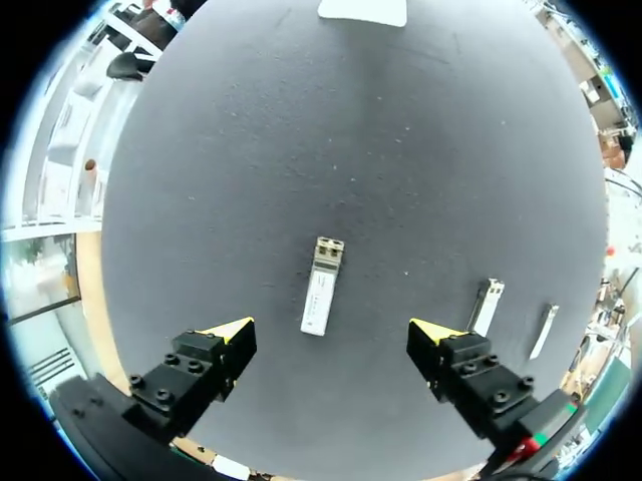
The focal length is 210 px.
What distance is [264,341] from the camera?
0.400 ft

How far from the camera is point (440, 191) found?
0.11 m

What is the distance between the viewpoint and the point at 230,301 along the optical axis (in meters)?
0.12

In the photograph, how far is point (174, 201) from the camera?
4.77 inches

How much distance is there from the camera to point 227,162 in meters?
0.12

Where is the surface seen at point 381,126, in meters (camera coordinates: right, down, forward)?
(0.030, -0.071, 0.109)

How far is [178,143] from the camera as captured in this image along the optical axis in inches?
4.65

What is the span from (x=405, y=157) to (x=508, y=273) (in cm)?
10.7

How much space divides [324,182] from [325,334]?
0.290 feet

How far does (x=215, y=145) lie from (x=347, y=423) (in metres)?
0.23

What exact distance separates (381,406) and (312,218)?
143 millimetres

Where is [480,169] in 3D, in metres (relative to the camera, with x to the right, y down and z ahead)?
(0.098, -0.049, 0.106)

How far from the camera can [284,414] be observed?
0.12 meters

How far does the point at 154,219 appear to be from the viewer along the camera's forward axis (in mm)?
123

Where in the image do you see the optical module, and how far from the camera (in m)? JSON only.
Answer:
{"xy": [321, 287], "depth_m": 0.114}
